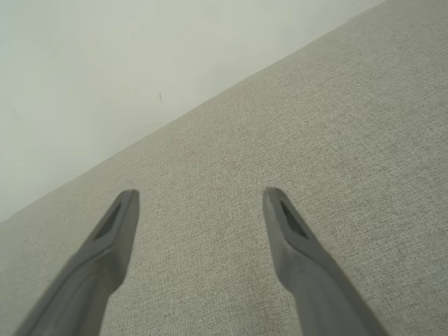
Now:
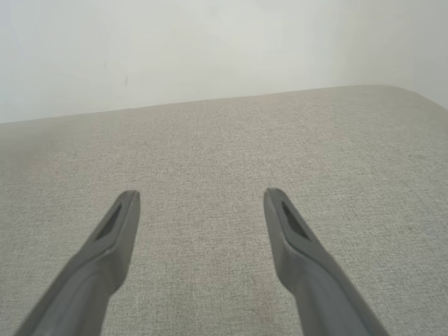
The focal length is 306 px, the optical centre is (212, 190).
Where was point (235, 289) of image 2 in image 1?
hidden
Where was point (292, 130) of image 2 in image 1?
[347, 73]
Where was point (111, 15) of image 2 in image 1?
[123, 40]
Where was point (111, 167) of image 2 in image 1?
[166, 189]
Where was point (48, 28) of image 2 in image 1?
[75, 78]
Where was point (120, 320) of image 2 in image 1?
out of view
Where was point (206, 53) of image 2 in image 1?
[224, 33]
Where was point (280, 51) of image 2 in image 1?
out of view
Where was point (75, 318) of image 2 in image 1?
on the gripper
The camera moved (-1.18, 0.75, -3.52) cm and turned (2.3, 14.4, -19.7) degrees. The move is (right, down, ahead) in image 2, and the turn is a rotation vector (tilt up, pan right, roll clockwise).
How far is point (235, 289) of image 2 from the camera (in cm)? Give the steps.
Match in image 1: hidden, so can't triangulate
Estimated depth ≈ 20.9 cm
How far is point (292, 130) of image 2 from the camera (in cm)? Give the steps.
Match in image 1: (347, 73)
Lens distortion: small
Without the rotation = (347, 73) rotated by (-2.3, -14.4, 19.7) degrees = (289, 131)
Disparity in x = 289 - 292 = -3 px, too small to triangulate
Estimated depth ≈ 35.8 cm
